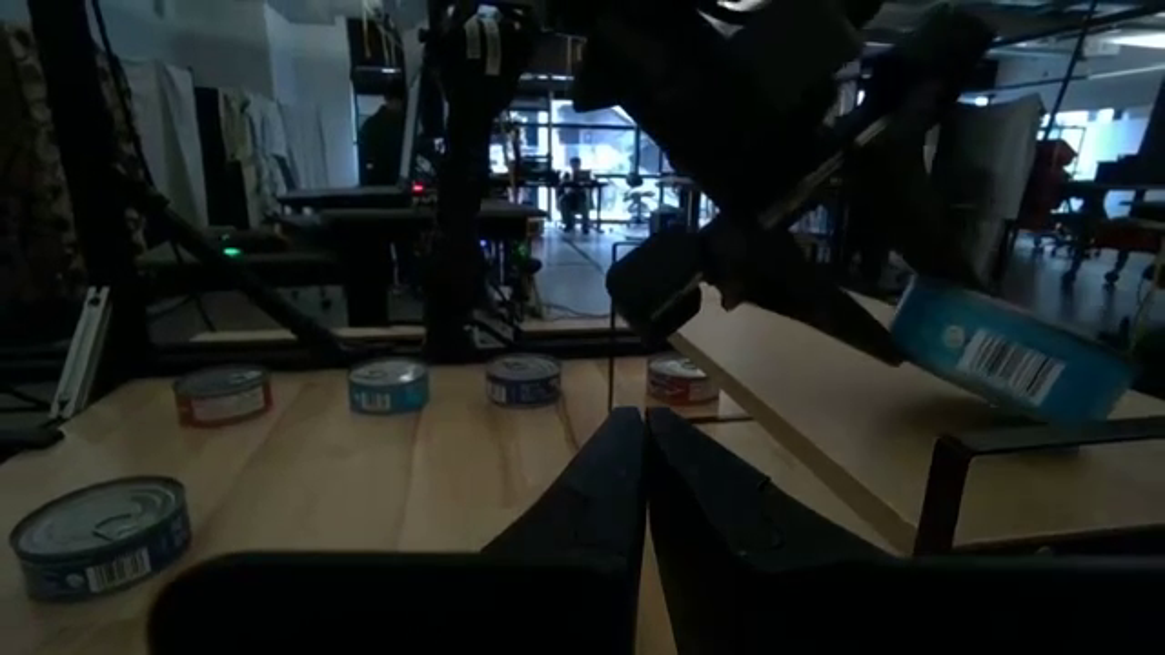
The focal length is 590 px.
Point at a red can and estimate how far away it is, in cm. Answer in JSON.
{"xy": [221, 393], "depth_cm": 55.5}
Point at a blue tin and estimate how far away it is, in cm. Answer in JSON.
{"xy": [386, 381], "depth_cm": 59.2}
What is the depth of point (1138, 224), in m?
3.165
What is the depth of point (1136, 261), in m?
3.282
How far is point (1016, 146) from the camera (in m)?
3.330
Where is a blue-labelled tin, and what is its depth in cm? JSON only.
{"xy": [1049, 373], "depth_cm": 22.4}
